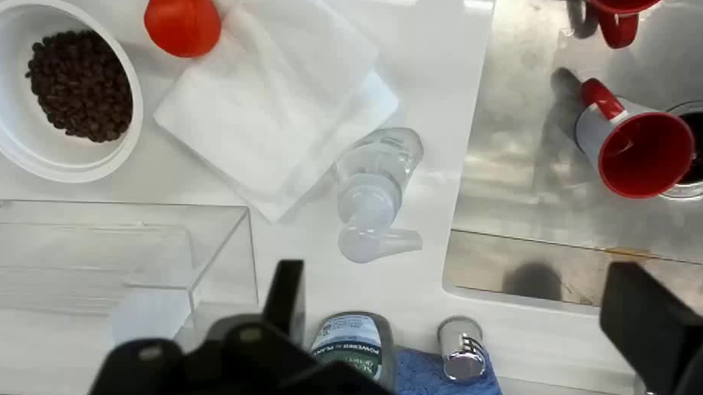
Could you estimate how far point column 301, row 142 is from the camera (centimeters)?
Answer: Roughly 49.7 cm.
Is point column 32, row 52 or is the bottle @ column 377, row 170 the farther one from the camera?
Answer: Point column 32, row 52 is farther.
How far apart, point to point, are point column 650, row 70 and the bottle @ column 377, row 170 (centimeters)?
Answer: Around 34.5 cm, point to point.
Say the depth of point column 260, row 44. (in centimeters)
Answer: Looks like 47.3 cm.
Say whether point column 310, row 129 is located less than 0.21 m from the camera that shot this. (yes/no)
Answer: no
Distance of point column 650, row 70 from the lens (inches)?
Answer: Approximately 23.1 in.
